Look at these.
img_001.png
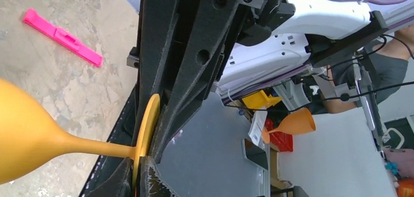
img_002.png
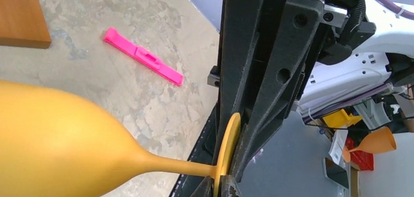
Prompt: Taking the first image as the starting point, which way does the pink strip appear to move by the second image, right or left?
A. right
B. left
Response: A

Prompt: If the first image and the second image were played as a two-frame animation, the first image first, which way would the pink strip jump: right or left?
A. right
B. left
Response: A

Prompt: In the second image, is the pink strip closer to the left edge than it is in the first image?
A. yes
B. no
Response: B

